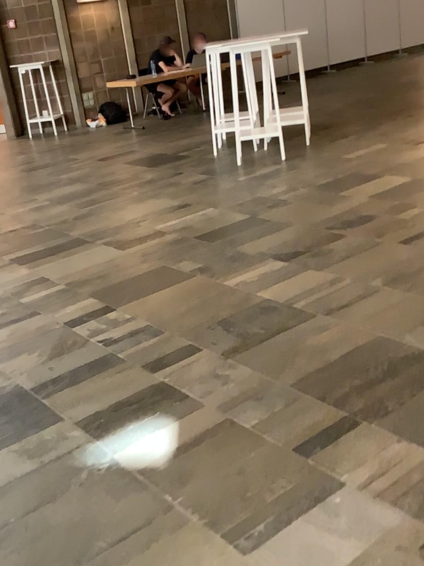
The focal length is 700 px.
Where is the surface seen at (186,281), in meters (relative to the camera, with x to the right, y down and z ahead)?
(-0.15, -0.01, 4.21)

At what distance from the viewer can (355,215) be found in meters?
4.93

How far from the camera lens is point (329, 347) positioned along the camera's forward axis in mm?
3207

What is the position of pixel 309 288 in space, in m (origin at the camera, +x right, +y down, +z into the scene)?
(0.54, 0.03, 3.88)

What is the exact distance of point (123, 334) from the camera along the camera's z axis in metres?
3.60

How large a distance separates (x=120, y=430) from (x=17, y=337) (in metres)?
1.20

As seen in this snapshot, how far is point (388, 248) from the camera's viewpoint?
169 inches

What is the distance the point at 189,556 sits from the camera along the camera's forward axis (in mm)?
2085

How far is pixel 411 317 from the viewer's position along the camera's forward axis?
3.39 m

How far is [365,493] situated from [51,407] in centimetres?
138

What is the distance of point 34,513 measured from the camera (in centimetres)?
234

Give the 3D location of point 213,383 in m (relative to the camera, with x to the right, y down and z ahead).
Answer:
(0.00, 0.43, 3.02)

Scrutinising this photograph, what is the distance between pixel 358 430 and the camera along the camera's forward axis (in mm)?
2571

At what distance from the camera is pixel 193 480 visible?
2.42 m
